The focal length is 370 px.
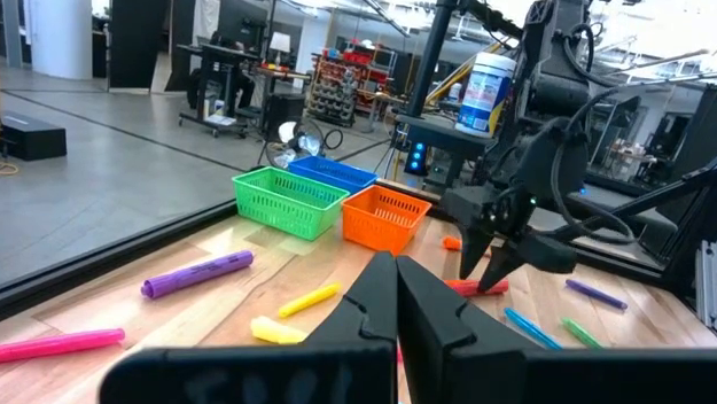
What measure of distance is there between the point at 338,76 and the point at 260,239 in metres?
3.221

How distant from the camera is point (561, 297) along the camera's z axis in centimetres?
41.5

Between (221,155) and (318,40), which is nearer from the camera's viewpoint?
(221,155)

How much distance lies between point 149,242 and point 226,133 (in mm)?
2786

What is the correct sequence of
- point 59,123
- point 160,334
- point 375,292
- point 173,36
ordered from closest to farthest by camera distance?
point 375,292 → point 160,334 → point 59,123 → point 173,36

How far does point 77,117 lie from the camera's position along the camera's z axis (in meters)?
2.596

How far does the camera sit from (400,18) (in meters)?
3.235

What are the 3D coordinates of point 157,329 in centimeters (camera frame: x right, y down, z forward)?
(-14.3, 9.1, 26.4)

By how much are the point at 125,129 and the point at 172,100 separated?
871 mm

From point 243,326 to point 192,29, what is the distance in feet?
12.098

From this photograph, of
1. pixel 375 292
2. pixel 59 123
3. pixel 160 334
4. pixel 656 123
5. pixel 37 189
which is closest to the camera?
pixel 375 292

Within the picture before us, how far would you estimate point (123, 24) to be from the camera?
2938 mm

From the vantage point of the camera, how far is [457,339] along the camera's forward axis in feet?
0.196

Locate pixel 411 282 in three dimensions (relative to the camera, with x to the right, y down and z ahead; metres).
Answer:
(0.012, 0.018, 0.084)

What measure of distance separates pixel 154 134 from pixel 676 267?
2.876 m

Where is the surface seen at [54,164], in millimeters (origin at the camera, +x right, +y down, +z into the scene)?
(-1620, -198, 1988)

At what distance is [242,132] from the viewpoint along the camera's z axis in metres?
2.994

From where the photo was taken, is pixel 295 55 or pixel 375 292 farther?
pixel 295 55

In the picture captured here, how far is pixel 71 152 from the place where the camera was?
2153 millimetres

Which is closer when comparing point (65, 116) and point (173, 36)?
point (65, 116)

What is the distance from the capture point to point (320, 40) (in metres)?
3.486

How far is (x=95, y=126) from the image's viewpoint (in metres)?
2.532

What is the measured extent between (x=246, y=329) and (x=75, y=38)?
13.575ft
